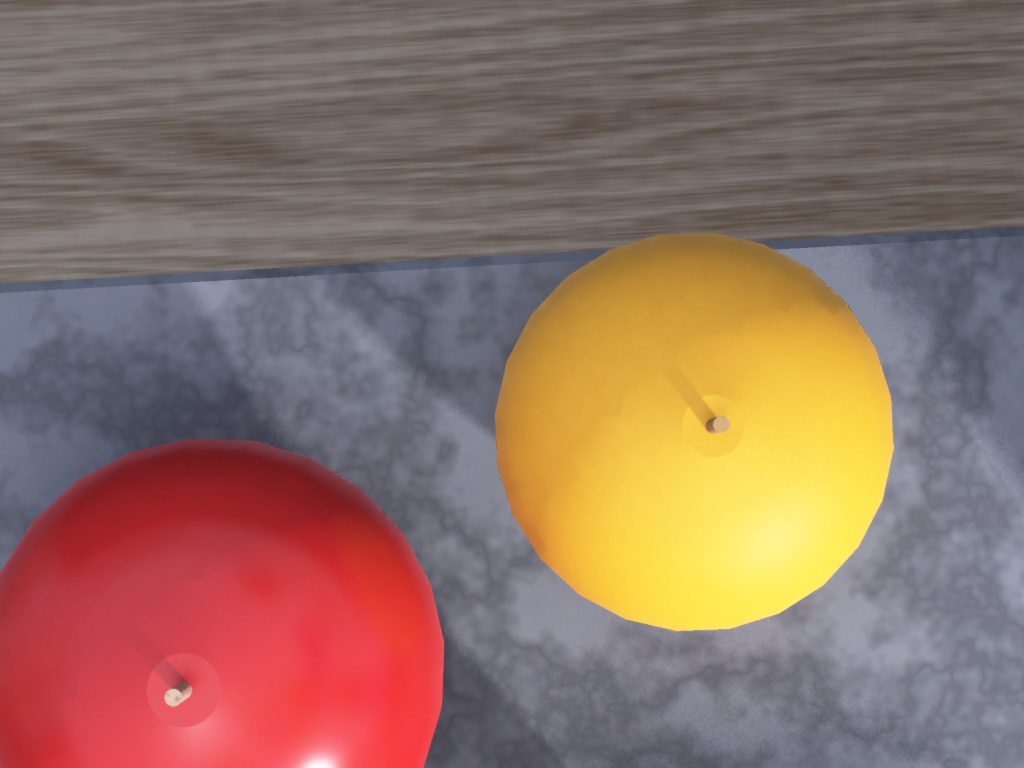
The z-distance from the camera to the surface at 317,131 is 998mm.
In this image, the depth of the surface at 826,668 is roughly 371mm.
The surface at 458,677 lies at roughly 370mm from the camera.
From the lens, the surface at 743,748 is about 370mm away.
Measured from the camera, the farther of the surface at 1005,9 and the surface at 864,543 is the surface at 1005,9.
